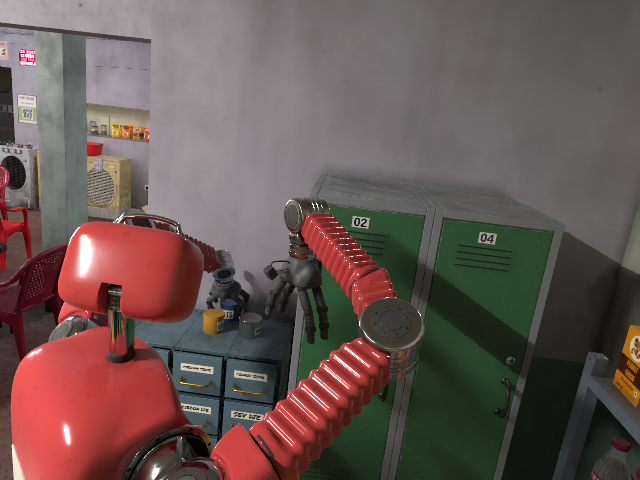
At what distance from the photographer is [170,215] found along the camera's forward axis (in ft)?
5.30

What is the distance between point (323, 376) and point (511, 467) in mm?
1479

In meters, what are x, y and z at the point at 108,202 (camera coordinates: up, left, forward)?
(0.589, 3.324, 7.387)

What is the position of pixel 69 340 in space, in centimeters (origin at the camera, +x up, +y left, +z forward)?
(-16.0, 40.0, 75.0)

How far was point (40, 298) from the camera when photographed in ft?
11.34

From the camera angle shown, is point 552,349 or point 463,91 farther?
point 552,349

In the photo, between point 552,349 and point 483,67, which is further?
point 552,349

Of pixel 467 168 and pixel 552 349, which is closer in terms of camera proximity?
pixel 467 168

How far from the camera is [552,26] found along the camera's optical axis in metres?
1.39

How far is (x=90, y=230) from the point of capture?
68.2 centimetres

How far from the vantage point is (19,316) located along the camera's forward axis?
3.26 metres

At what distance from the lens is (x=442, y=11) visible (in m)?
1.40

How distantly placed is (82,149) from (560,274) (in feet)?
12.92

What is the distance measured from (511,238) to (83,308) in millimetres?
904

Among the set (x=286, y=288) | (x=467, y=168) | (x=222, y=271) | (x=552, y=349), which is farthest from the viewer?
(x=552, y=349)

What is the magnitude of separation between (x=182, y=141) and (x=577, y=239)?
133.8 cm

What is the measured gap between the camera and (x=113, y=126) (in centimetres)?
773.4

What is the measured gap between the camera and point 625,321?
1493 mm

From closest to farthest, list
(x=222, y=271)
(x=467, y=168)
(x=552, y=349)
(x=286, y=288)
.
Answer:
(x=286, y=288) < (x=222, y=271) < (x=467, y=168) < (x=552, y=349)

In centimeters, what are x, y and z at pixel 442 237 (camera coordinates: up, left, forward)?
(0.6, -29.0, 111.4)

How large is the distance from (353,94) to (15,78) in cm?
819.4

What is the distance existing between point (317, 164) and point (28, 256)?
5208 mm

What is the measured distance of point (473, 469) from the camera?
1.26 metres
